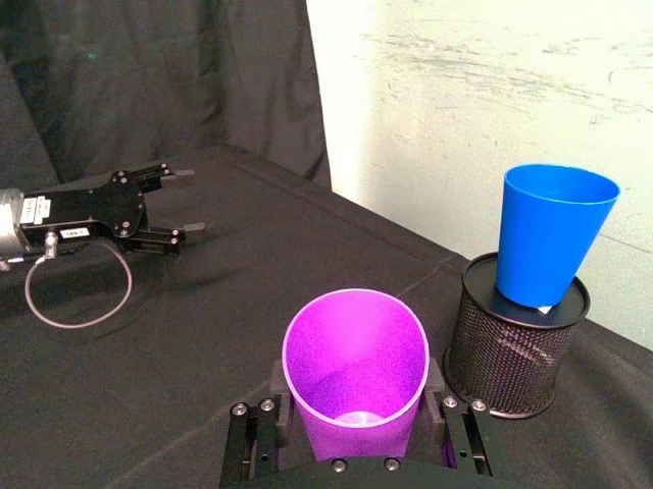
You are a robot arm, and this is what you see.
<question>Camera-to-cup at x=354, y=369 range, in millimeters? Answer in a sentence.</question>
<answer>The z-distance from the camera to the cup at x=354, y=369 is 180 mm.</answer>
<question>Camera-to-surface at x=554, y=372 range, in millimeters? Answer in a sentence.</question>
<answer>The z-distance from the camera to the surface at x=554, y=372 is 288 mm.</answer>
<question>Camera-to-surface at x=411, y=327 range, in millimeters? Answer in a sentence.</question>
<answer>The z-distance from the camera to the surface at x=411, y=327 is 156 mm.</answer>
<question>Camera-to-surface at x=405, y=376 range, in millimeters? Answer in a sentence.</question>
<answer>The z-distance from the camera to the surface at x=405, y=376 is 168 mm.</answer>
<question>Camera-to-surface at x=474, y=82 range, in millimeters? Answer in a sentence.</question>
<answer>The z-distance from the camera to the surface at x=474, y=82 is 678 mm.</answer>
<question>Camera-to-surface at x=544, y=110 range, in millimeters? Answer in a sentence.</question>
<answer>The z-distance from the camera to the surface at x=544, y=110 is 604 mm.</answer>
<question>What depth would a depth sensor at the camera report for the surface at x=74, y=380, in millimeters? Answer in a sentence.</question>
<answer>Measured from the camera, the surface at x=74, y=380 is 347 mm away.</answer>
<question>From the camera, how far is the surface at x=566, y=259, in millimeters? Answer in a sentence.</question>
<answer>The surface at x=566, y=259 appears at a camera distance of 240 mm.</answer>
